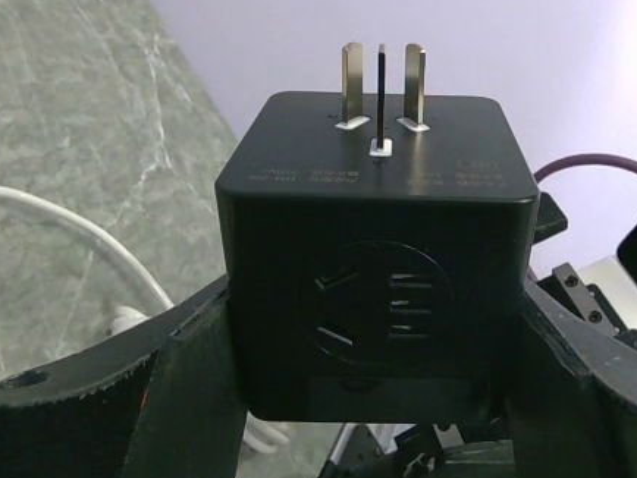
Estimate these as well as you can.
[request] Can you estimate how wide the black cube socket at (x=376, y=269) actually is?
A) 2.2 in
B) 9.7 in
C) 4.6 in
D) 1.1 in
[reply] A)
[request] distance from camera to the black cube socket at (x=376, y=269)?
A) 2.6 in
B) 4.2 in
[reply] B)
